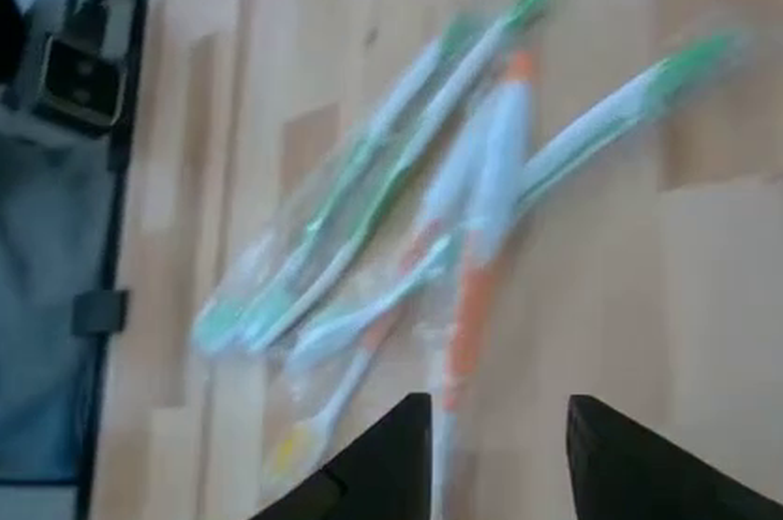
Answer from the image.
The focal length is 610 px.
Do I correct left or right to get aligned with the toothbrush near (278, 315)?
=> left
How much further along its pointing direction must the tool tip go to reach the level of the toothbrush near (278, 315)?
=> roughly 15.0 centimeters
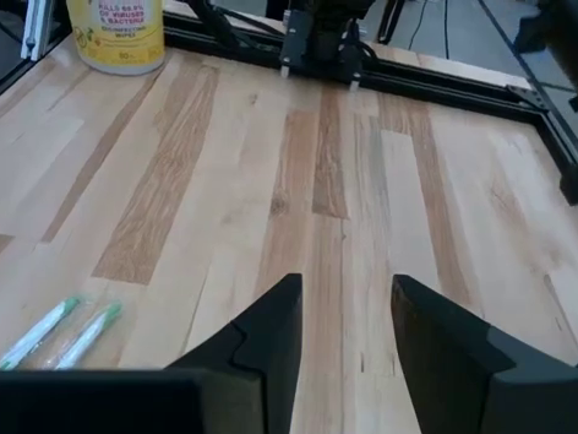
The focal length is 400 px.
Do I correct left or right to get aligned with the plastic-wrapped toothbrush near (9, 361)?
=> left
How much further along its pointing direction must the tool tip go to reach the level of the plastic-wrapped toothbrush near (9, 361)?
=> roughly 12.1 centimeters
